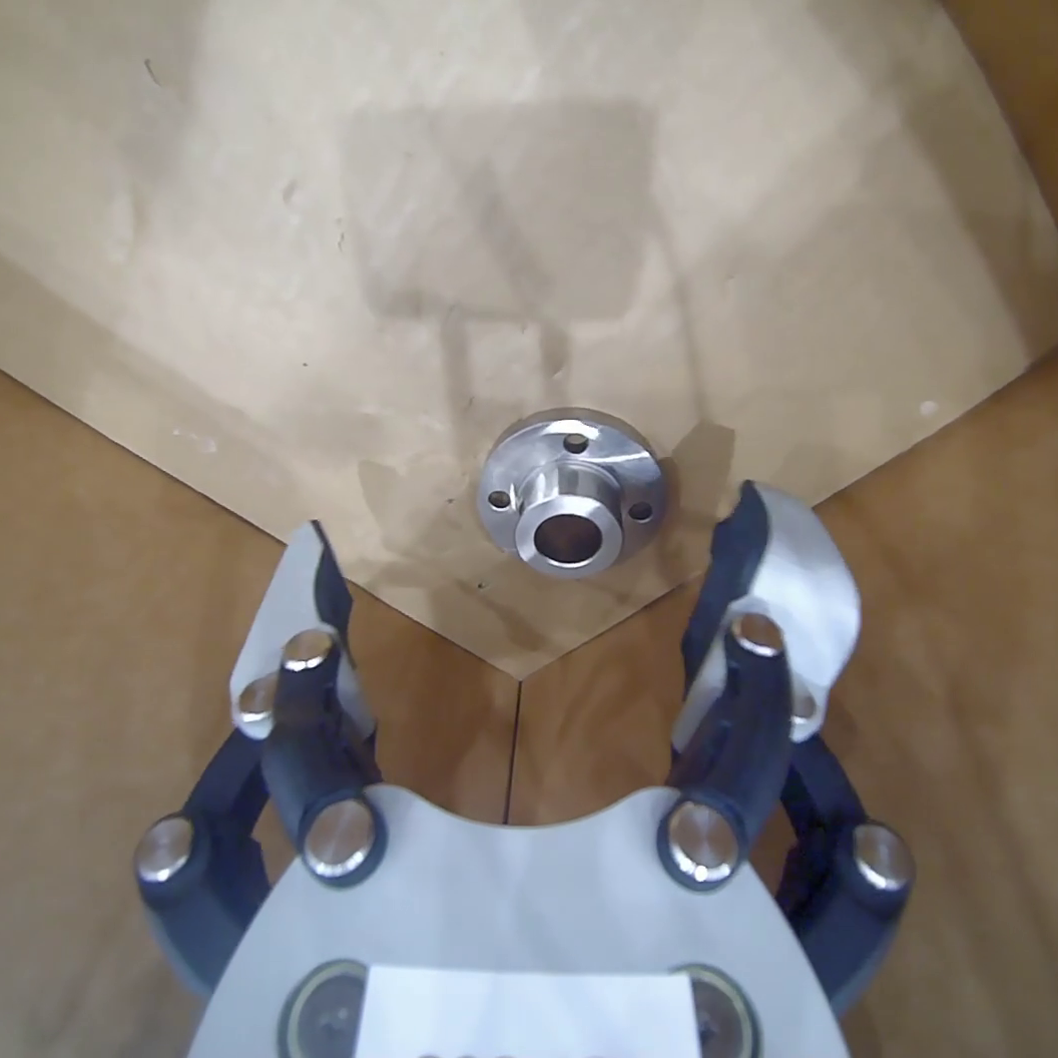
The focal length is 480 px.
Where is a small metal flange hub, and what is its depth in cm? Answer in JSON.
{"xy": [569, 497], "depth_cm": 12.3}
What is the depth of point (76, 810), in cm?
10.0
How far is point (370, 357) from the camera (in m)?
0.13
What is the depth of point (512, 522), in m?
0.14
